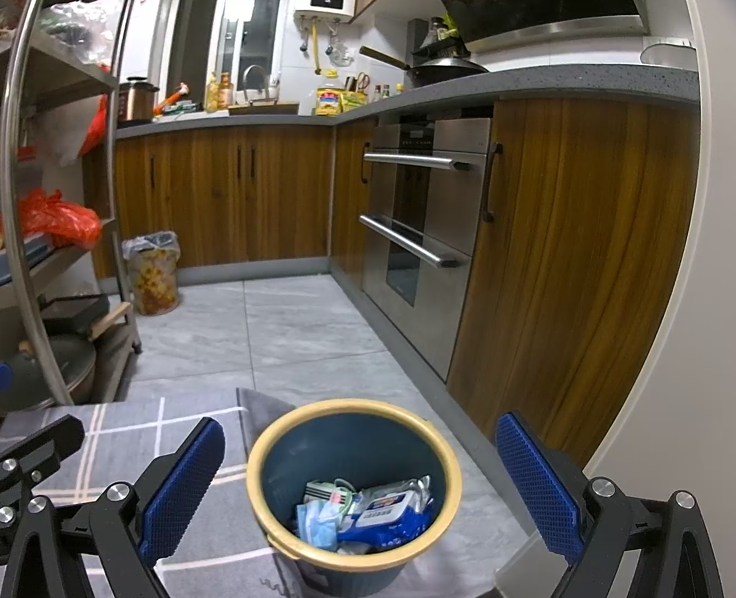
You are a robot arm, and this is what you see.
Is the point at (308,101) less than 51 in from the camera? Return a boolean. False
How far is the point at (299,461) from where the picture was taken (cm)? 46.0 cm
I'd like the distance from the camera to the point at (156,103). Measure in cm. 157.7 cm
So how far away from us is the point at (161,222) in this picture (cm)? 131.8 cm
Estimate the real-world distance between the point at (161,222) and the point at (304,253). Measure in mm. 721 mm
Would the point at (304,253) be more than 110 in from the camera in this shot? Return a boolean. False
